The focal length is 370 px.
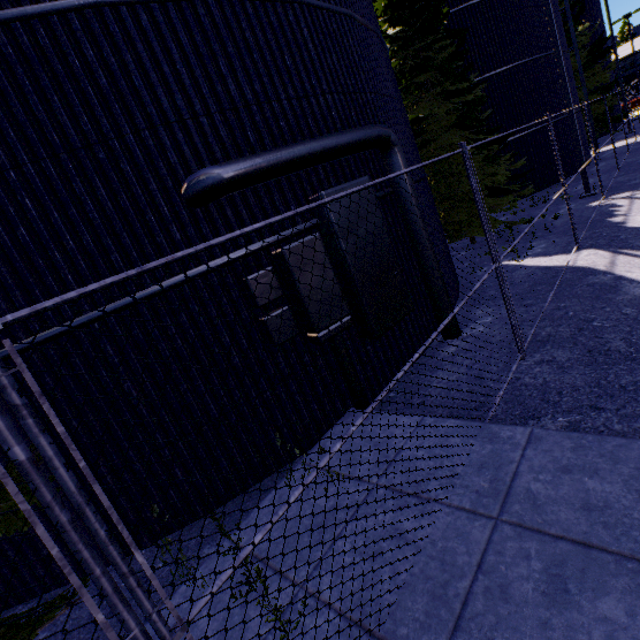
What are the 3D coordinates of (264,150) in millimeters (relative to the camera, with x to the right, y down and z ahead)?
(-773, -2307, 4923)

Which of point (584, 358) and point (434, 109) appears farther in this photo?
point (434, 109)

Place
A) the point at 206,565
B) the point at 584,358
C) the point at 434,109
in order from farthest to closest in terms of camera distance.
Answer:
the point at 434,109 → the point at 584,358 → the point at 206,565

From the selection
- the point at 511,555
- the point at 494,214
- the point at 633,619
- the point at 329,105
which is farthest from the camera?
the point at 494,214

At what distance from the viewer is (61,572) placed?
178 inches

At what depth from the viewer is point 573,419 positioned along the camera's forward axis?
4.13 metres

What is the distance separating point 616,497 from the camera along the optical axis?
302 cm

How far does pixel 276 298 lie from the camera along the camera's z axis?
4892 mm

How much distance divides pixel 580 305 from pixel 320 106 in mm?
5420

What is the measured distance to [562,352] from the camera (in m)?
5.42

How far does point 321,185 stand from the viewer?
217 inches

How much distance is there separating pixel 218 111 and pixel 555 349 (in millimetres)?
5675

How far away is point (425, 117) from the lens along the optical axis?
12.3 meters

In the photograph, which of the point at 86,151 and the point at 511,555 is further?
the point at 86,151

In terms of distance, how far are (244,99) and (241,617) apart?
18.7ft

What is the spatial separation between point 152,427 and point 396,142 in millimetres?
5681

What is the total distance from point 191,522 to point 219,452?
0.97 metres

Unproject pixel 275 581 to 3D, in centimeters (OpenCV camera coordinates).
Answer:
(-42, 238, 338)

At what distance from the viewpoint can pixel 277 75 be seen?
5097 mm

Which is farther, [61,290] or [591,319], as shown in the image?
[591,319]

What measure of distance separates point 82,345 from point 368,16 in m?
8.15

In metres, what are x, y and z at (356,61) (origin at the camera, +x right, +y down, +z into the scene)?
(0.62, -4.54, 6.44)

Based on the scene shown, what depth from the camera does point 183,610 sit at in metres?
3.43
